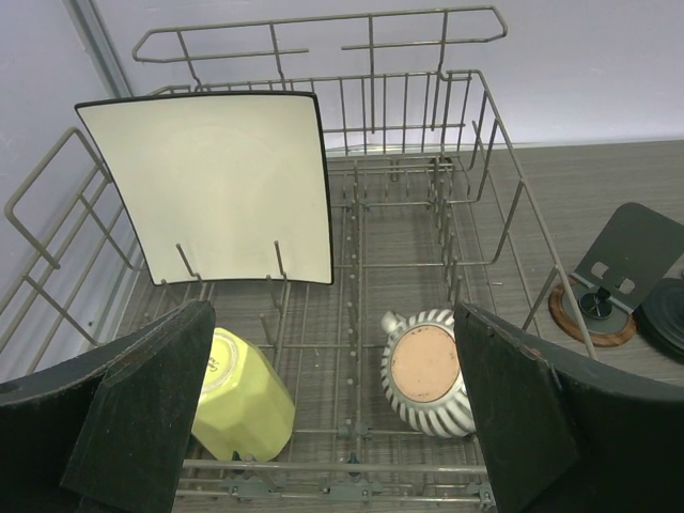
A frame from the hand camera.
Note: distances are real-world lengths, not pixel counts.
pixel (319, 197) → pixel (88, 495) length:
35.2 cm
direct distance pixel (343, 146)–pixel (63, 206):
42.0 cm
distance camera to pixel (319, 197):
41.1 cm
closer one (pixel (63, 206), pixel (292, 453)):
pixel (292, 453)
range to pixel (88, 495):
7.5 cm
range to pixel (354, 351):
46.4 cm
camera depth of pixel (343, 146):
71.4 cm
pixel (621, 68) camera range:
65.1 cm
